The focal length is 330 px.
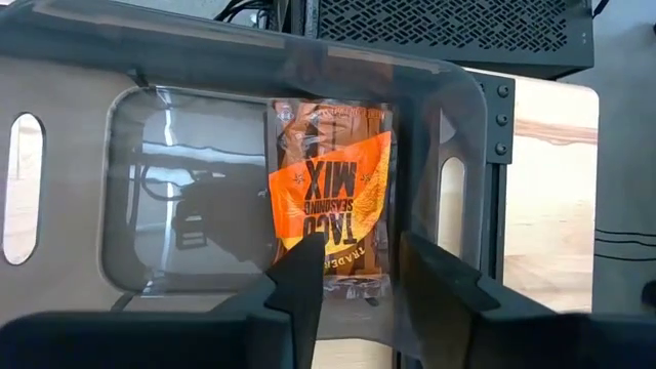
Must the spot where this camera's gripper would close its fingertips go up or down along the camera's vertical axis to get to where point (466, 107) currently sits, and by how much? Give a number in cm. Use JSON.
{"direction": "up", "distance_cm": 6.1}

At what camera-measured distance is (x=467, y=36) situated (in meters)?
0.56

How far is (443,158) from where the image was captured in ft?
0.66

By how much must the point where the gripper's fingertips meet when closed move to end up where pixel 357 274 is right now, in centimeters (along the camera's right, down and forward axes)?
(0.7, 3.6, 9.8)

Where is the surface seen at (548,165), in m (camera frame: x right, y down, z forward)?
(0.181, -0.018, 0.272)

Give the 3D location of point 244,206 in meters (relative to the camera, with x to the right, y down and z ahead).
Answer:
(-0.053, 0.012, 0.209)

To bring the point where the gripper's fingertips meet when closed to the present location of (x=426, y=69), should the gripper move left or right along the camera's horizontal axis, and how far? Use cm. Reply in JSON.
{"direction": "right", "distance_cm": 3.7}

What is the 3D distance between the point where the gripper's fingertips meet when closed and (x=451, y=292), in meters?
0.04

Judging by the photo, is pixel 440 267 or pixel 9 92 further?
pixel 9 92

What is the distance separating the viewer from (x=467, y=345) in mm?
62

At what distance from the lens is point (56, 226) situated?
7.15 inches

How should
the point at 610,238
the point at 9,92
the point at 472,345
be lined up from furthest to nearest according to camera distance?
the point at 610,238 > the point at 9,92 > the point at 472,345

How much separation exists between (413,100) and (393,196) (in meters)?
0.06

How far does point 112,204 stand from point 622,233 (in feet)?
4.86

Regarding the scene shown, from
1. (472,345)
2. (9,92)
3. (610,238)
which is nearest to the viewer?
(472,345)

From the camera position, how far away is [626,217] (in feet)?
3.72

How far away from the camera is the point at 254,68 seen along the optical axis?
17.5 cm

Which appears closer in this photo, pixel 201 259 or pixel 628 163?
pixel 201 259

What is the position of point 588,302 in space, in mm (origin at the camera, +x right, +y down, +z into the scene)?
(225, 100, 284)

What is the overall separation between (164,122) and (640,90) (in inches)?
61.99

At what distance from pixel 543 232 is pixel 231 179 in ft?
0.81

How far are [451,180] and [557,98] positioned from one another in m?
0.15

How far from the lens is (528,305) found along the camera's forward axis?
0.196 ft

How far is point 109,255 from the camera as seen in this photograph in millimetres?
189

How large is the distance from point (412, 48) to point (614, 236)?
109.5 centimetres

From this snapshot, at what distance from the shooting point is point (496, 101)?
22.6cm
